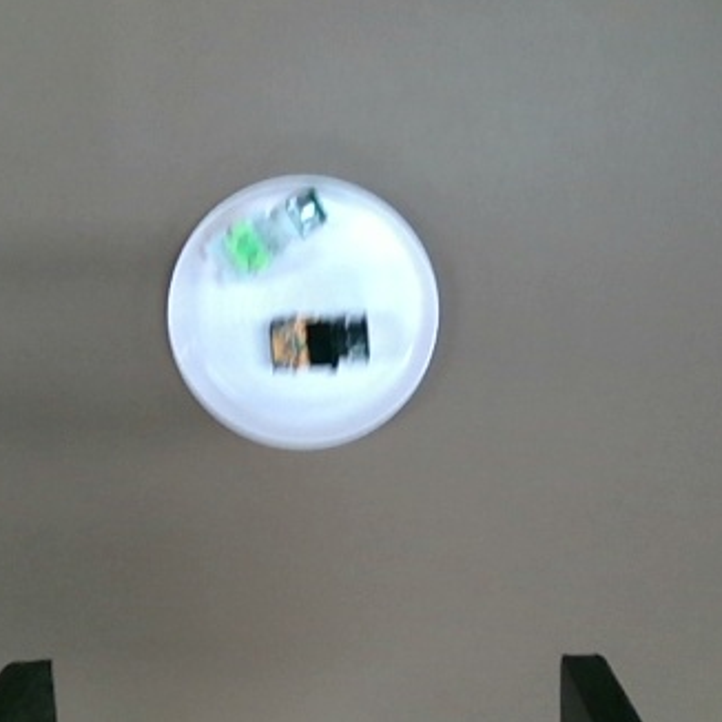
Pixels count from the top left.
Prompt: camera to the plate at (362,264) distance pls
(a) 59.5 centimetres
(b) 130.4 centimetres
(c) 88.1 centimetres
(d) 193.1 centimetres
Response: (a) 59.5 centimetres

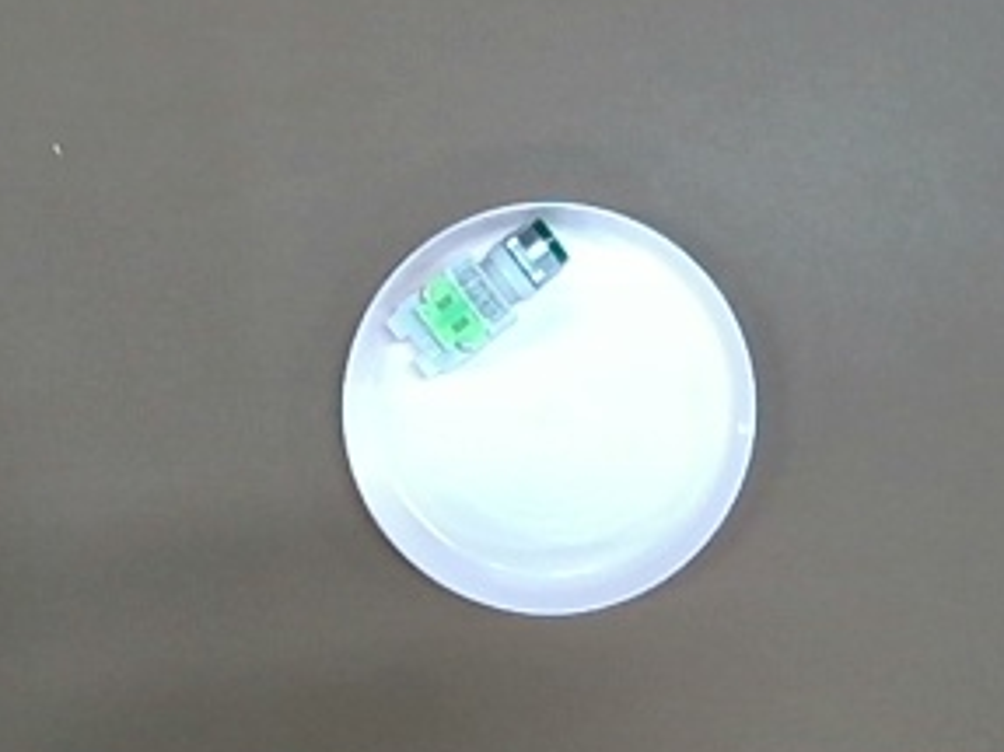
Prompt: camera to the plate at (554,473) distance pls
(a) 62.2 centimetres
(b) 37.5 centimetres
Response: (a) 62.2 centimetres

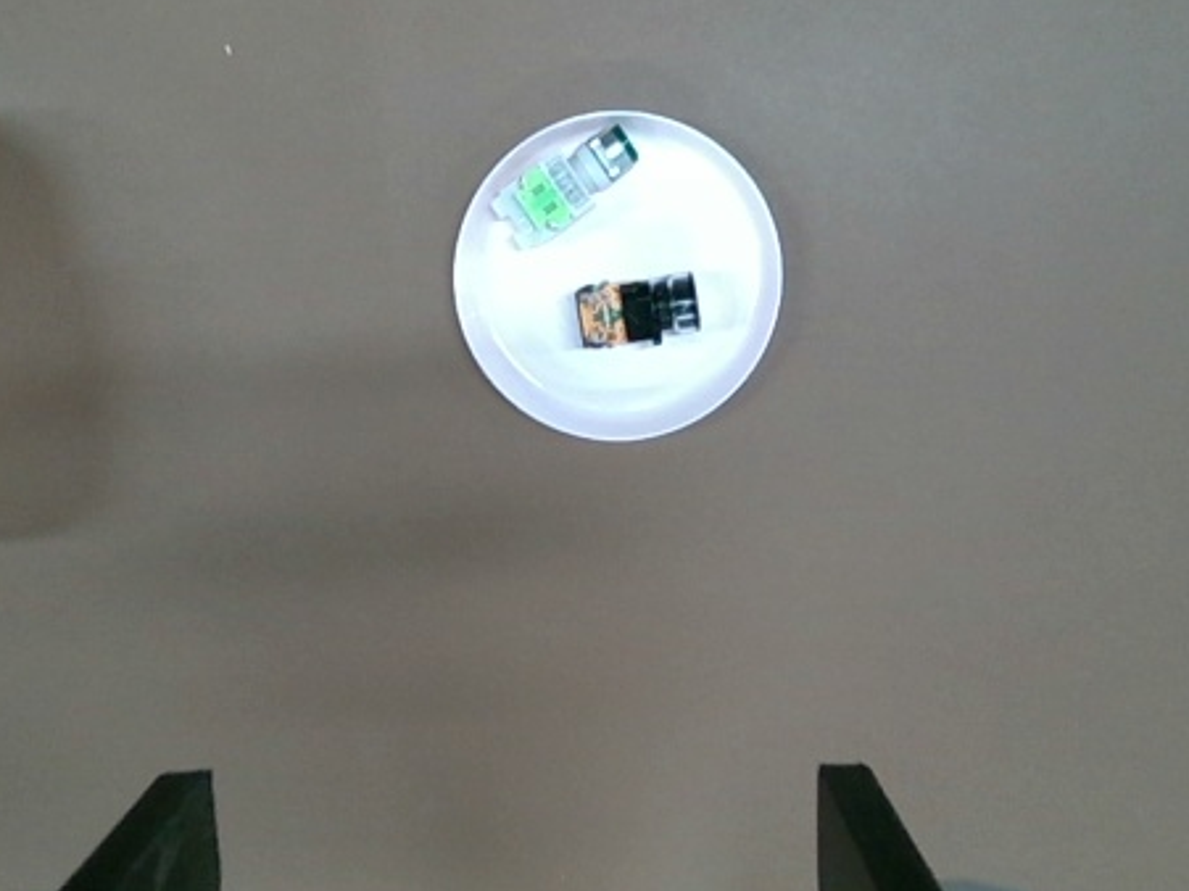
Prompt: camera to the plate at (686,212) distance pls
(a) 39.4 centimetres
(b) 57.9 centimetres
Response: (b) 57.9 centimetres

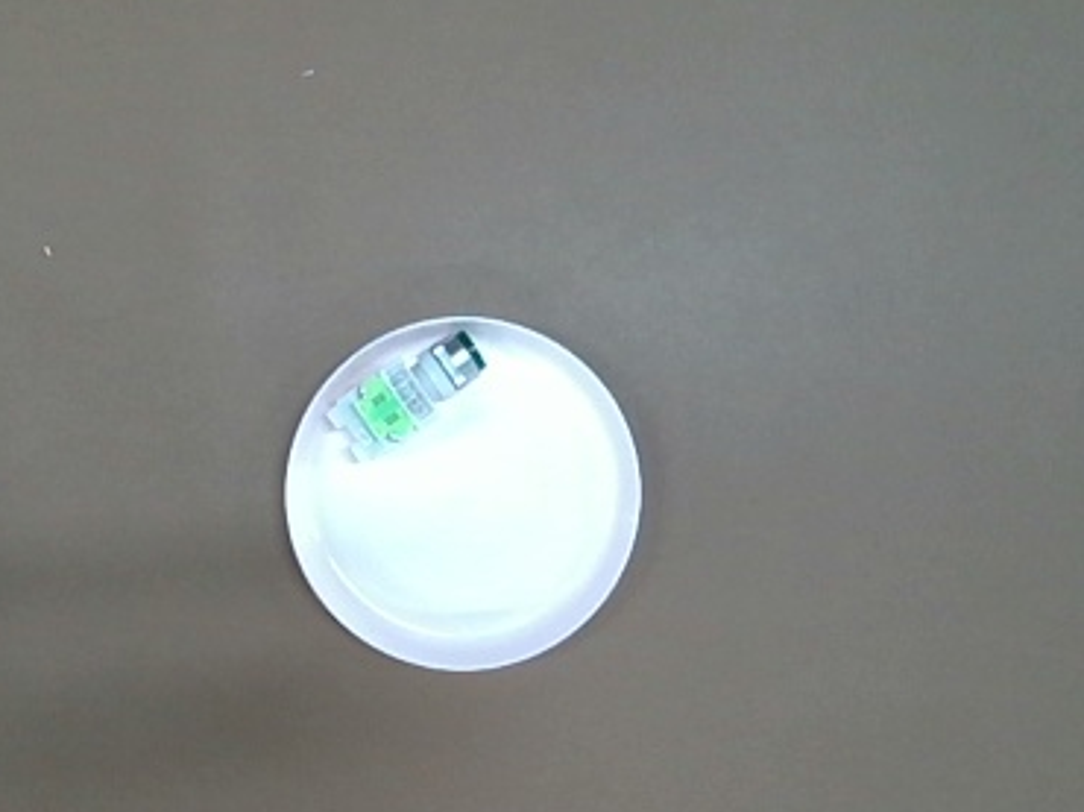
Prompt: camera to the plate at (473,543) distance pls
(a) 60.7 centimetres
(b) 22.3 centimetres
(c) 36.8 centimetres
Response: (a) 60.7 centimetres

